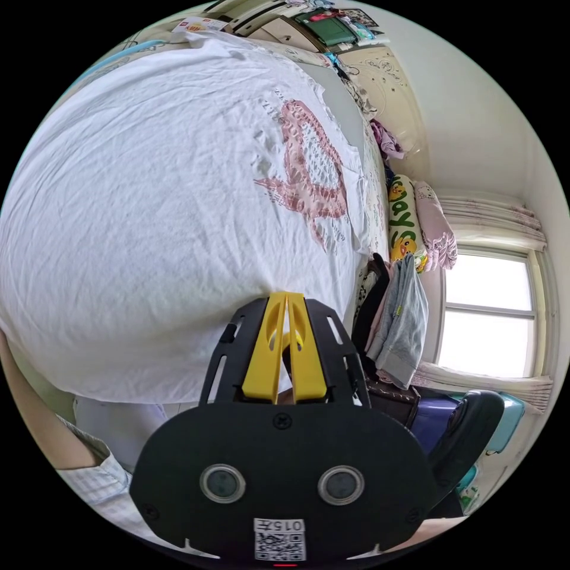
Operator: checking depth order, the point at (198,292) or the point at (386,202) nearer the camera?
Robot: The point at (198,292)
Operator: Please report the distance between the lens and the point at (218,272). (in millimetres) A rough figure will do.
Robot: 151 millimeters
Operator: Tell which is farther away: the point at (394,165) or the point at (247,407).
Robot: The point at (394,165)
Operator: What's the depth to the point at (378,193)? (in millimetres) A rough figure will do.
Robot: 957 millimeters
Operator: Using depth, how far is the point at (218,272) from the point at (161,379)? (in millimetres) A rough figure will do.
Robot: 119 millimeters
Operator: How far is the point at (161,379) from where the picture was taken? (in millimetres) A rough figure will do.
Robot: 117 millimeters
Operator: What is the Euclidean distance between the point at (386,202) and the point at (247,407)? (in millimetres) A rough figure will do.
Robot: 1829 millimeters
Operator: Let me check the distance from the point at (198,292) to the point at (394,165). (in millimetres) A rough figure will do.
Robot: 2698 millimeters
